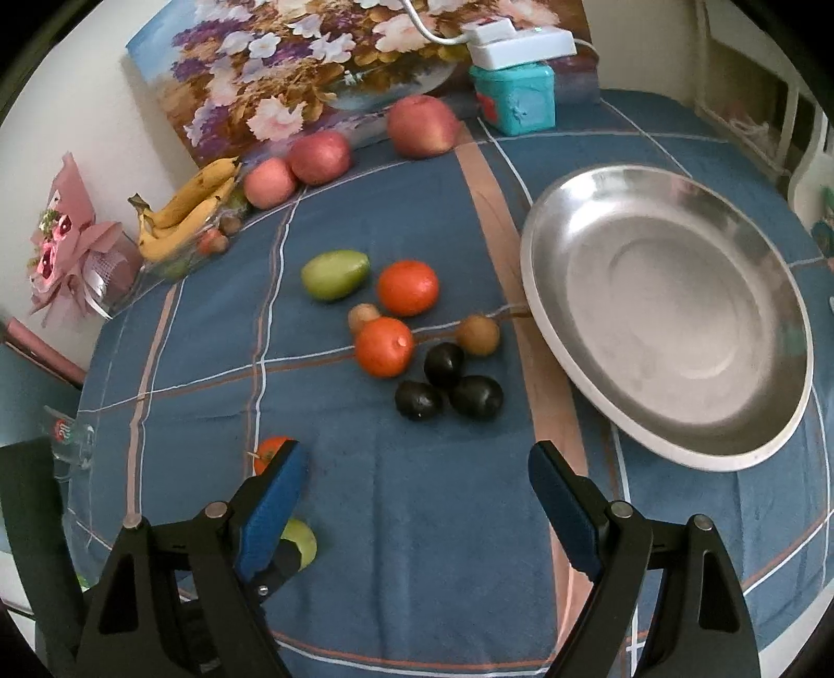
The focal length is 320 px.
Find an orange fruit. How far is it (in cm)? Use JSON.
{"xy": [409, 286], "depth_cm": 19.6}
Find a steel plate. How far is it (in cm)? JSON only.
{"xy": [670, 309], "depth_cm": 16.2}
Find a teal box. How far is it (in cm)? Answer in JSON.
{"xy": [516, 99], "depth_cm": 24.4}
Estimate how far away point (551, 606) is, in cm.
11.7
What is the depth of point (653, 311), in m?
0.17
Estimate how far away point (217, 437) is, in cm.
22.6
